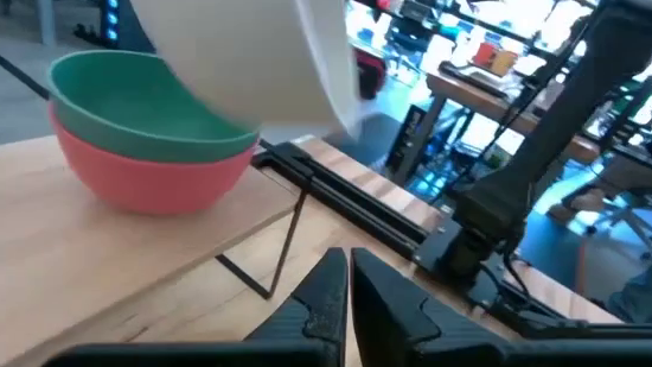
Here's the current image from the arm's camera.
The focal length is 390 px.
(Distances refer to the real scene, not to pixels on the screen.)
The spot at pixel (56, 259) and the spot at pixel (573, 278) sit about 271.2 cm from each other.
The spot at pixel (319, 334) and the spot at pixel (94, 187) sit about 25.6 cm from each other.
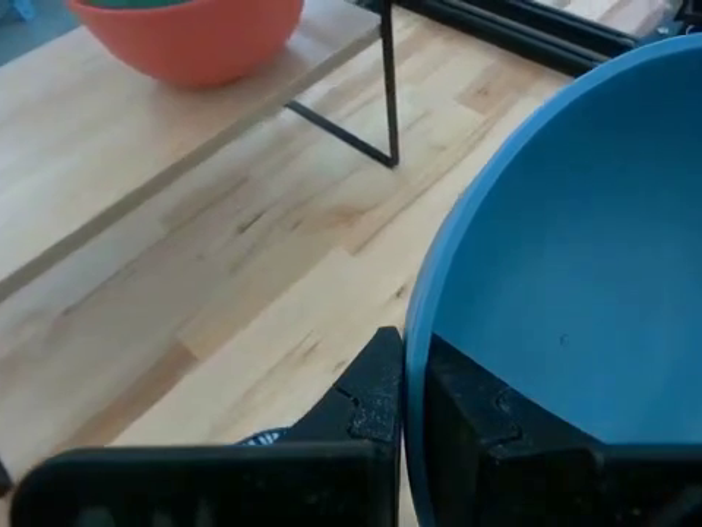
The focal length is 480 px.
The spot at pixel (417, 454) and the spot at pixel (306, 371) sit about 29.1 cm from each other.
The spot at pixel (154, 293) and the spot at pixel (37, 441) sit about 14.1 cm from each other.
